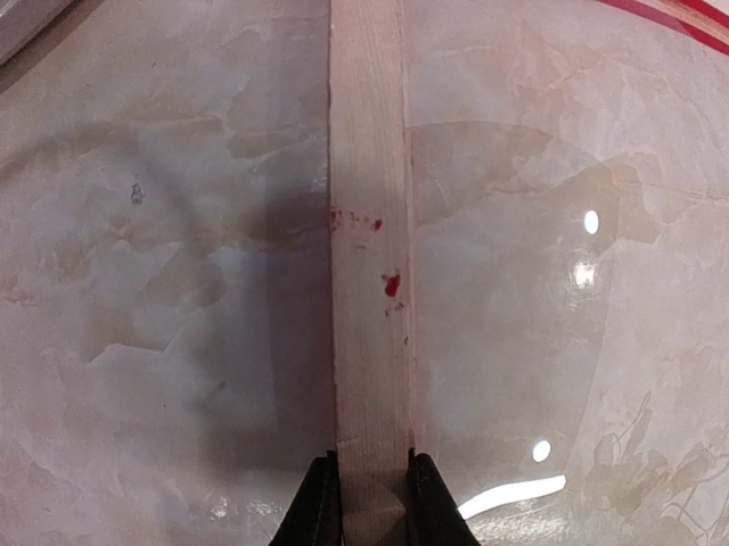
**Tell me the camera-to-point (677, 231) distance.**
108 millimeters

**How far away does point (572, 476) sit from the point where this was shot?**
108 millimeters

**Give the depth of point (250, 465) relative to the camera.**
99 millimeters

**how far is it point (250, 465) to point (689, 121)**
187 millimeters

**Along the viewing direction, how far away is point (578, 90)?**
102 millimeters

